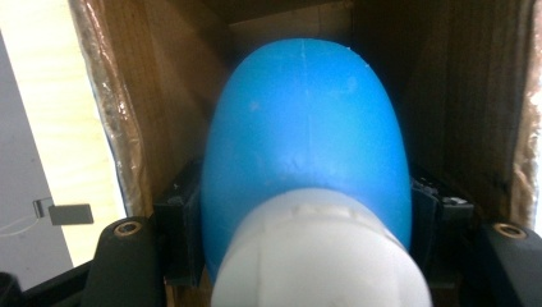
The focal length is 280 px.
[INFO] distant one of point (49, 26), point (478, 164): Point (49, 26).
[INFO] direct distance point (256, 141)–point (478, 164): 2.1 in.
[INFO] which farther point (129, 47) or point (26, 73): Point (26, 73).
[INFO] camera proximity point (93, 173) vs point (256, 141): Point (256, 141).
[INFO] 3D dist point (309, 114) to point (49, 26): 11.2 in.
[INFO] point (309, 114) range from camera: 2.7 in.
